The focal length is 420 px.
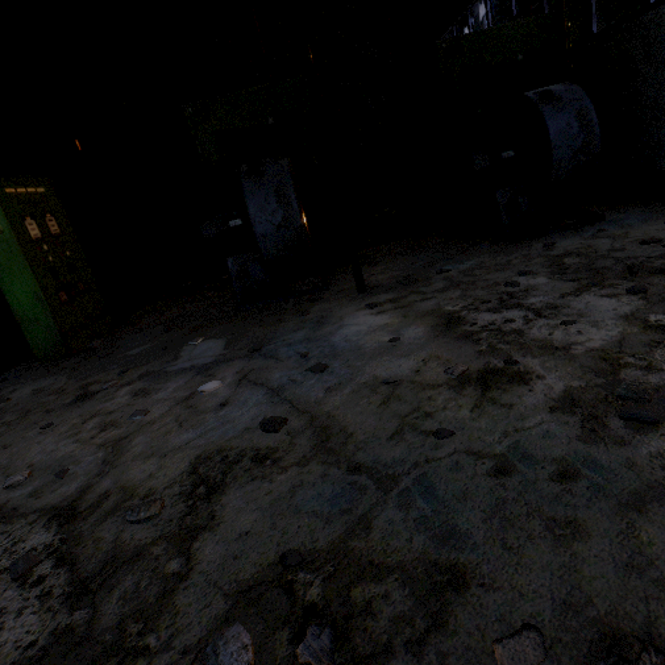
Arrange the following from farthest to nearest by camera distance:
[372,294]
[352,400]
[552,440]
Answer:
[372,294] → [352,400] → [552,440]

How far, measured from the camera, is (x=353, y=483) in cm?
218

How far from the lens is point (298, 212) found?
542cm

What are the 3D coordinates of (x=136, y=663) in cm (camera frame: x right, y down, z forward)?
(-71, 119, 162)

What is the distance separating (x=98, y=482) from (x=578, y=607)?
2.70 metres

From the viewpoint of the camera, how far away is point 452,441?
2.28 metres

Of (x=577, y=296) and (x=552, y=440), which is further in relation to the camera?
(x=577, y=296)

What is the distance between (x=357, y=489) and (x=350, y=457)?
256 millimetres

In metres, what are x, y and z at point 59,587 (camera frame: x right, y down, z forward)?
(-1.26, 1.18, 2.05)

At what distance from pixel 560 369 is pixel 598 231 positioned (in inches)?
147

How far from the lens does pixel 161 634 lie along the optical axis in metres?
1.70

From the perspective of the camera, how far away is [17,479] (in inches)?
121

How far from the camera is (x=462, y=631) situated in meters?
1.41

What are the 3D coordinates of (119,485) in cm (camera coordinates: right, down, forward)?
(-132, 94, 272)

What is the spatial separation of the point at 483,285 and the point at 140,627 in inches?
159

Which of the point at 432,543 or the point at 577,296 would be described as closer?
the point at 432,543

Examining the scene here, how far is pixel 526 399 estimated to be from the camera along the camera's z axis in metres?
2.45

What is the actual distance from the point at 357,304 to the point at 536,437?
3050 mm

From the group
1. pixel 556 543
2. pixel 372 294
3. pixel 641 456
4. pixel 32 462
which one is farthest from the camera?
pixel 372 294

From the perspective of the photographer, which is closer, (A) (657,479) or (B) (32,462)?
(A) (657,479)

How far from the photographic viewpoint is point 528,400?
2437mm

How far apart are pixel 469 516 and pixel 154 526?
1592 mm

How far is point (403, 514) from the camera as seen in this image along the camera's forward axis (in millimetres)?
1918
